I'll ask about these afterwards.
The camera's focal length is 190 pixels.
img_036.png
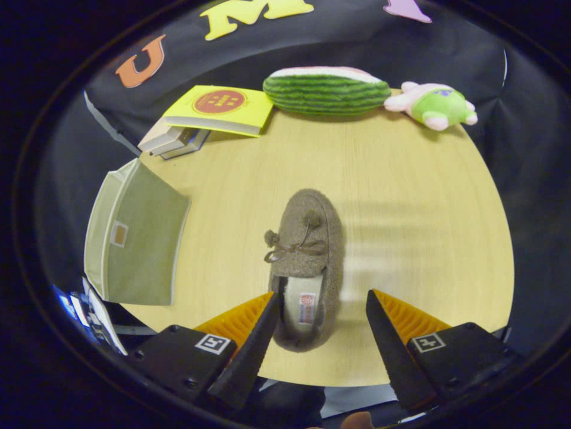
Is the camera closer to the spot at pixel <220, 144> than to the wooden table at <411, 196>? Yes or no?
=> no
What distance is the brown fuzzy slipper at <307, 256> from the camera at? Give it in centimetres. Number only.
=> 20.1
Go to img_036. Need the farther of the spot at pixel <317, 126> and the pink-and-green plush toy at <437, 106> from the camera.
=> spot at pixel <317, 126>
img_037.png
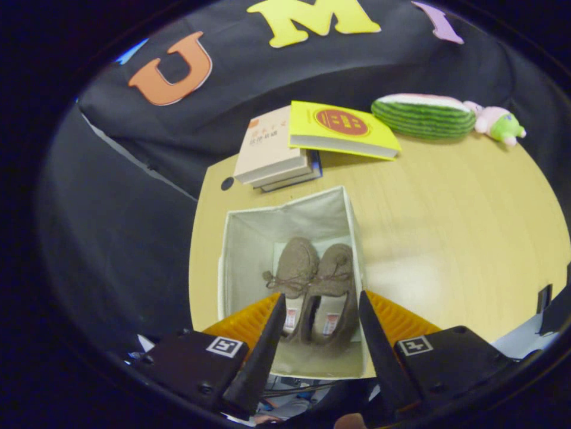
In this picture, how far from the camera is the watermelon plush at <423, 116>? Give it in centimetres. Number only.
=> 30.3
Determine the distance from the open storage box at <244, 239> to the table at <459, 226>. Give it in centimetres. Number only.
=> 42.0
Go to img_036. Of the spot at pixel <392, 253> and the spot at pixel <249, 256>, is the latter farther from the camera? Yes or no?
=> yes
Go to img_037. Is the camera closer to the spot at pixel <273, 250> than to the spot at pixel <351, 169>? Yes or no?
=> yes
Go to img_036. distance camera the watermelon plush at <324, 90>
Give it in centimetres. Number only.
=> 29.1
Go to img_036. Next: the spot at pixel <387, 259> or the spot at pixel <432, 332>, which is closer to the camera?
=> spot at pixel <432, 332>
